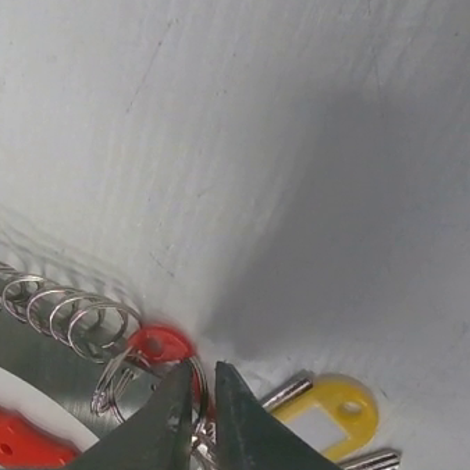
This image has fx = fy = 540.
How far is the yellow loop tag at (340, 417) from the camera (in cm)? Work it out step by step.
Physical size ~ 2.2 cm
Opposite edges: (307, 391), (369, 440)
Apparent size = sqrt((369 - 307)**2 + (440 - 391)**2) = 79 px
Distance = focal length * physical size / apparent size = 540 * 2.2 / 79 = 15.0 cm
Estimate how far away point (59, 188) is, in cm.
15.2
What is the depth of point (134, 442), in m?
0.088
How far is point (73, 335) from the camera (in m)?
0.176
